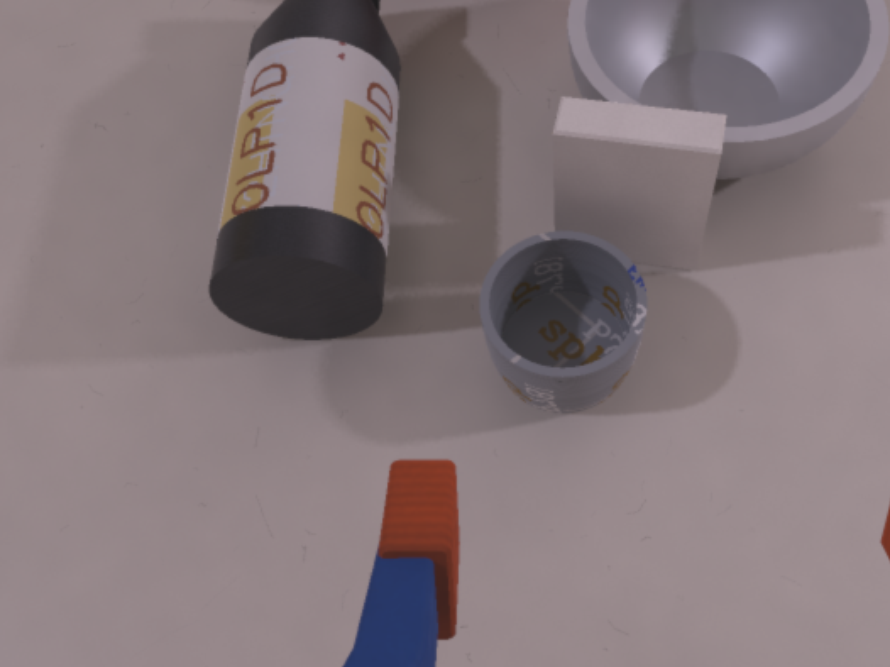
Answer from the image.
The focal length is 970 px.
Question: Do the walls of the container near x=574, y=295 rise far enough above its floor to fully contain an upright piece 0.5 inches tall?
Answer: Yes.

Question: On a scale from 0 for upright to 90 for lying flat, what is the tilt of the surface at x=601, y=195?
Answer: 0°.

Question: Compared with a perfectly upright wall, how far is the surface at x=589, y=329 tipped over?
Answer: 90°.

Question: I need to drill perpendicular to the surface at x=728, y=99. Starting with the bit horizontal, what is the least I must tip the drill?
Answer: 90°.

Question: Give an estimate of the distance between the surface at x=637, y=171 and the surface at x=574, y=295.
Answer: 1.8 inches.

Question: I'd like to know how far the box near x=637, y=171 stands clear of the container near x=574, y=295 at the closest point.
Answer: 0.4 inches.

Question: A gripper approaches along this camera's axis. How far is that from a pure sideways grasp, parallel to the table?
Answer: 62°.

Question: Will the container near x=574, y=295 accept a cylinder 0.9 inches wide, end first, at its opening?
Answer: Yes.

